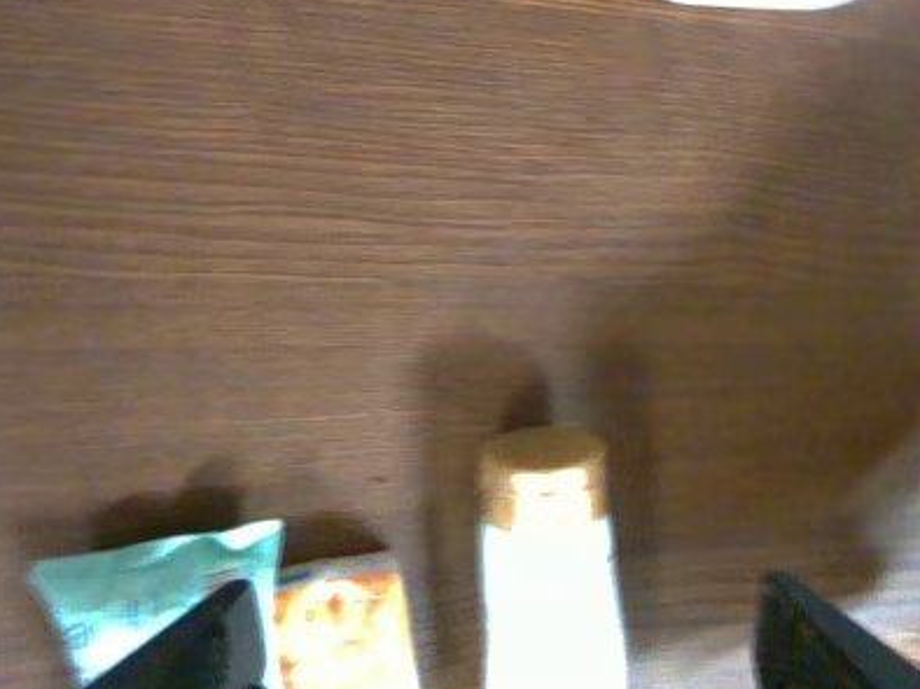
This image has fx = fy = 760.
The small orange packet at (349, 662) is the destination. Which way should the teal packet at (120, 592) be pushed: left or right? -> right
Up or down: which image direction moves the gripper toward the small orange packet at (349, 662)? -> down
